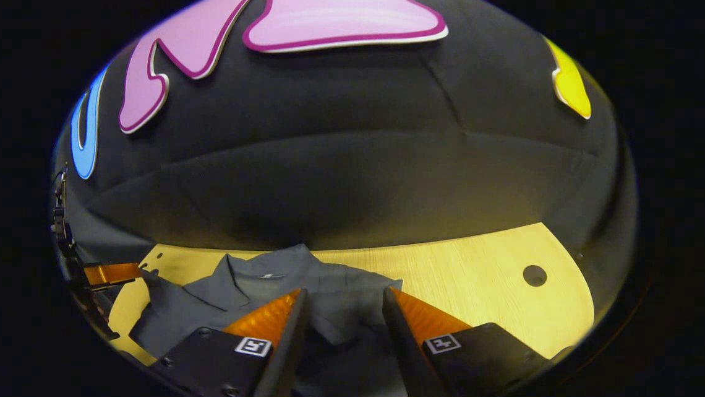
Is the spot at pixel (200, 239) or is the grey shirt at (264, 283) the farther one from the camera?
the spot at pixel (200, 239)

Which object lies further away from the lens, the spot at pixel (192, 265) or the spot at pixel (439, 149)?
the spot at pixel (192, 265)

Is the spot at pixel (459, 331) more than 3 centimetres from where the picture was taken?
yes

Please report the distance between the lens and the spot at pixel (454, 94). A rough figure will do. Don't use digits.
fourteen centimetres

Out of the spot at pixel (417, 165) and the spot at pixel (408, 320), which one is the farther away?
the spot at pixel (417, 165)

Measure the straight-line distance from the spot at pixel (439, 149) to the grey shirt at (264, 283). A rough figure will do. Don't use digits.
thirty-three centimetres

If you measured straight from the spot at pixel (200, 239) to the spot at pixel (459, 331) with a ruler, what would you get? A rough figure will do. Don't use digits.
forty-five centimetres

